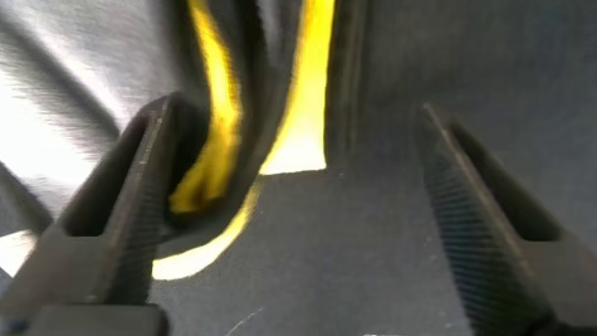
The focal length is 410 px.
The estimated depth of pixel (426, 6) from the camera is 164mm.
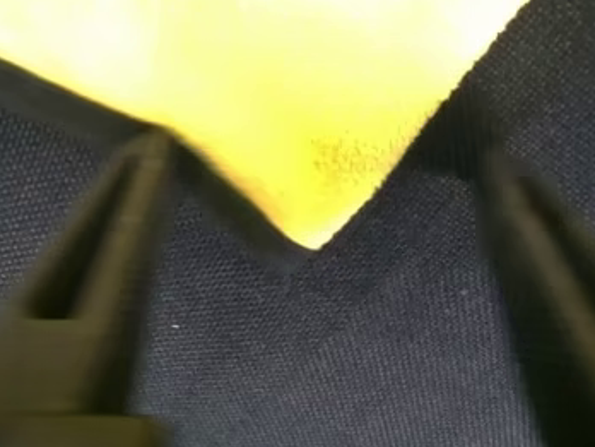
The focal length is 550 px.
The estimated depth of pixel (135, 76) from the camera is 114mm.
